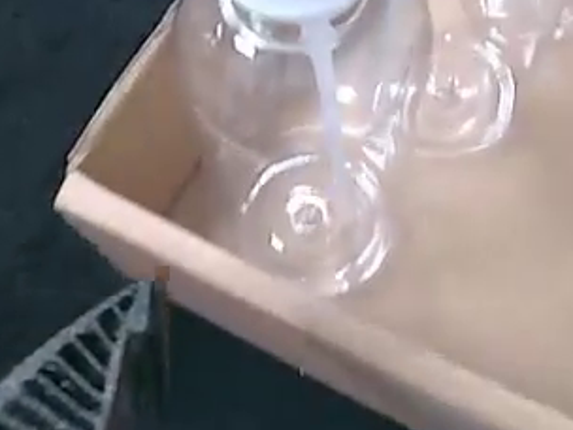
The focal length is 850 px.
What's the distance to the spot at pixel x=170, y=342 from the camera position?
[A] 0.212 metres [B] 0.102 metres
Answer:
A
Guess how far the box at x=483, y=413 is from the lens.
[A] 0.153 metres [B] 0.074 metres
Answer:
A
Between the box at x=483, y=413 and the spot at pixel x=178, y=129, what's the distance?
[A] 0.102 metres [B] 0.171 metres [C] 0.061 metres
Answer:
A
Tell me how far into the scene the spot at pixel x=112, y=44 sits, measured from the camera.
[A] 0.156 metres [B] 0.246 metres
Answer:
B
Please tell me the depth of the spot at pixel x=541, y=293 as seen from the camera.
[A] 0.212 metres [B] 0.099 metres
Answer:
A
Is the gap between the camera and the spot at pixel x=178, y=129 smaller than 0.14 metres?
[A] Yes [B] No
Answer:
B
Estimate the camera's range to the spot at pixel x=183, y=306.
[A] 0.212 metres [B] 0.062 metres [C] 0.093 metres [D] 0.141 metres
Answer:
A
